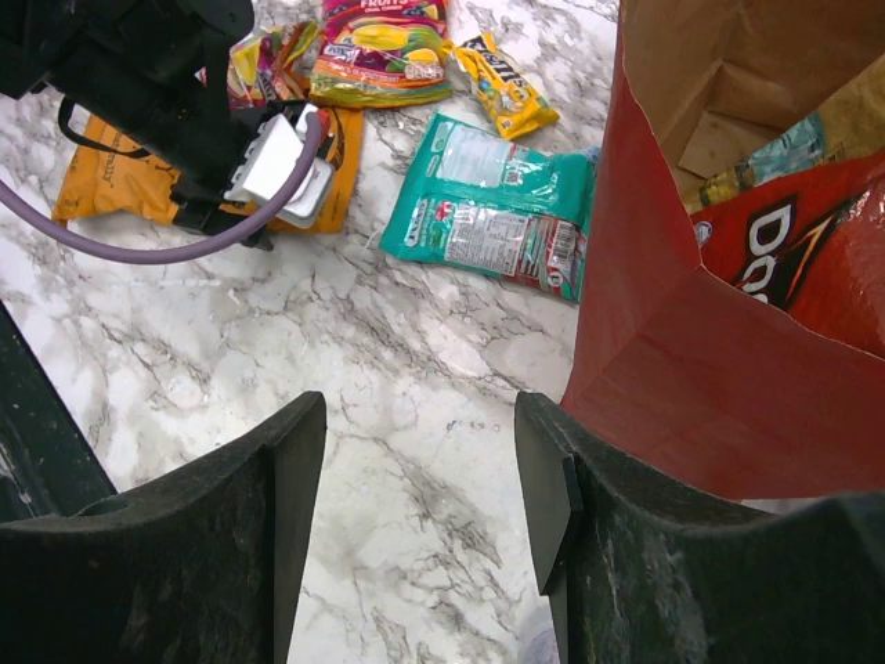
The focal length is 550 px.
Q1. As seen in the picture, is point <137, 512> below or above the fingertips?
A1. below

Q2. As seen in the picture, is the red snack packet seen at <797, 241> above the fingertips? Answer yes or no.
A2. yes

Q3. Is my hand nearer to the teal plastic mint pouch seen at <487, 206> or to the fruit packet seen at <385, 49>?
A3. the teal plastic mint pouch

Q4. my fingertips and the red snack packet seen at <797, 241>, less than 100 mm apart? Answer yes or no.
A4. no

